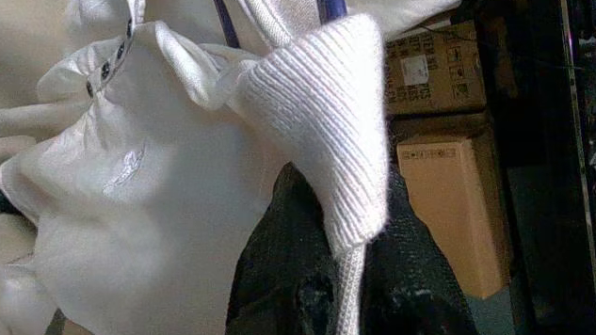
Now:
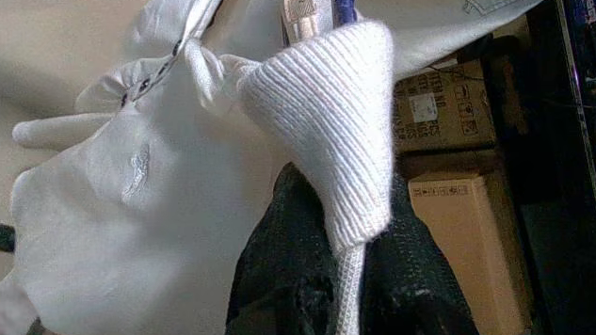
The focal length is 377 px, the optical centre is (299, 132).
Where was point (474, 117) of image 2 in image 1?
[465, 80]
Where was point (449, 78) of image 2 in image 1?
[441, 40]
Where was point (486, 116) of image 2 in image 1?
[477, 79]
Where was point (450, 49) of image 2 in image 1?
[443, 5]
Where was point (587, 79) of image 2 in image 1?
[580, 41]
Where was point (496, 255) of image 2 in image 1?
[480, 216]
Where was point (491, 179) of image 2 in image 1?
[479, 142]
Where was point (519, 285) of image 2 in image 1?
[501, 245]
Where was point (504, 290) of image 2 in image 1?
[486, 249]
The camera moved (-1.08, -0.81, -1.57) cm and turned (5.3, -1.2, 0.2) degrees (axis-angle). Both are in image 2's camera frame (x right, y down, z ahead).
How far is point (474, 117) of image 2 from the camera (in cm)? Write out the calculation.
Same point in image 1: (465, 80)
Lens distortion: small
With the camera's turn undone = (465, 80) rotated by (-5.3, 1.2, -0.2) degrees = (473, 114)
Disparity in y = 114 - 117 = -3 px, too small to triangulate
Depth by eye ≈ 121.4 cm
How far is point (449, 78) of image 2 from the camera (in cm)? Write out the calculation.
Same point in image 1: (441, 40)
Lens distortion: small
With the camera's turn undone = (441, 40) rotated by (-5.3, 1.2, -0.2) degrees = (447, 75)
Disparity in y = 75 - 78 = -3 px, too small to triangulate
Depth by eye ≈ 124.7 cm
